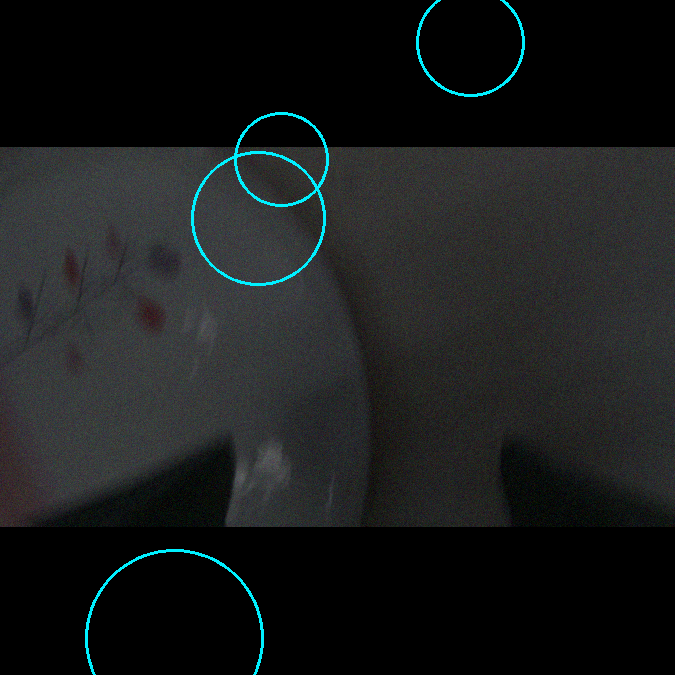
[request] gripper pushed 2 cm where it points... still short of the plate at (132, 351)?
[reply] Yes
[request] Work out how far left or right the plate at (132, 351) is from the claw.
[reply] Estimate: 8.4 cm to the left.
